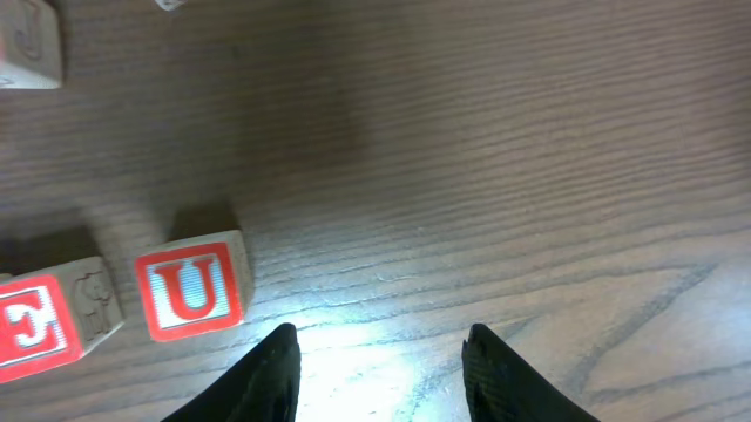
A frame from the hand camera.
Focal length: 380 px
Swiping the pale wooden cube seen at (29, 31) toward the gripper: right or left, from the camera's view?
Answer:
Right.
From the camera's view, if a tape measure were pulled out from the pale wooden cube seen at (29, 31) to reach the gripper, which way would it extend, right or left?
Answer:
Right.
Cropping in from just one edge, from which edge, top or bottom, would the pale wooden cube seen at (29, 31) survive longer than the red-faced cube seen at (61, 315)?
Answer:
Bottom.
